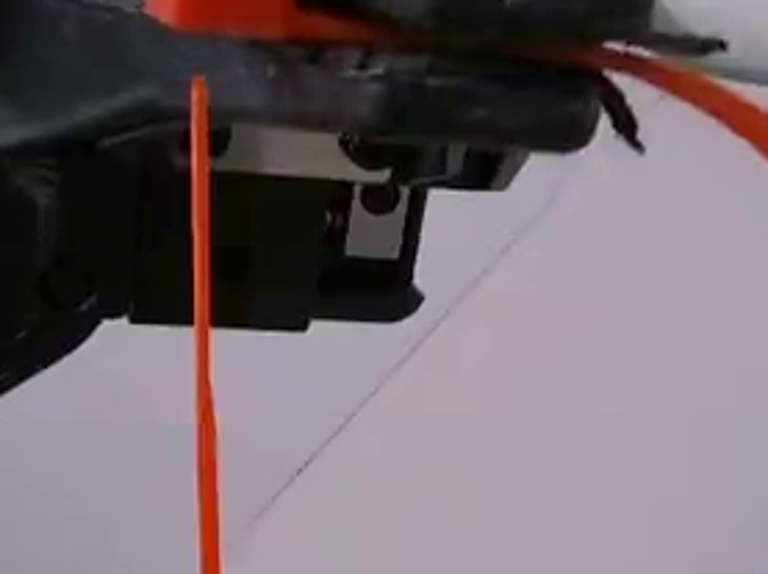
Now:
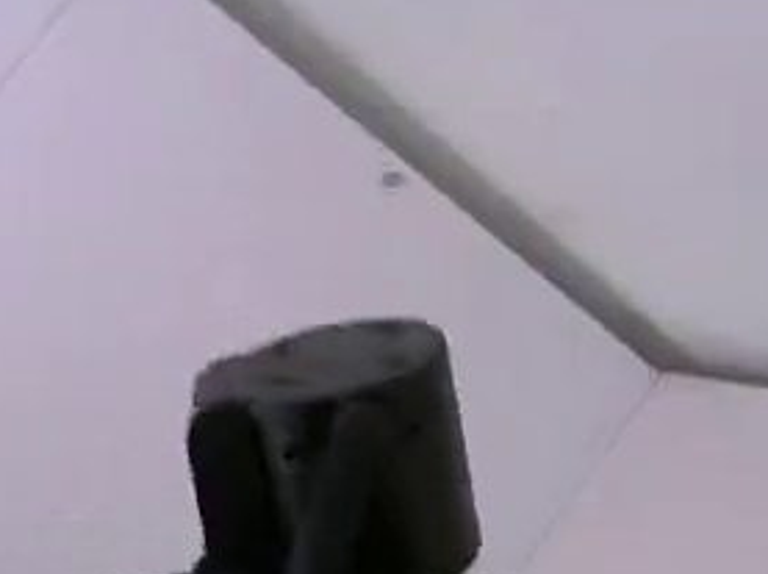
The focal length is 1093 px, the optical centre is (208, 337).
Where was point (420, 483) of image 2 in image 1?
moved
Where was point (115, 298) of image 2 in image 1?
out of view
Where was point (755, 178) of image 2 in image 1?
out of view
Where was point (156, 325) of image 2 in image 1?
out of view
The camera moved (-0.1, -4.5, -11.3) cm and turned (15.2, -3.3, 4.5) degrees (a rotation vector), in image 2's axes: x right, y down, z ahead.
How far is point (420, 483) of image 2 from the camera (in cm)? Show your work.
Same point in image 1: it moved, so can't triangulate
Depth by eye: about 25.8 cm
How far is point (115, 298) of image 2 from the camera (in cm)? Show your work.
Same point in image 1: out of view, so can't triangulate
Depth by eye: about 89.1 cm
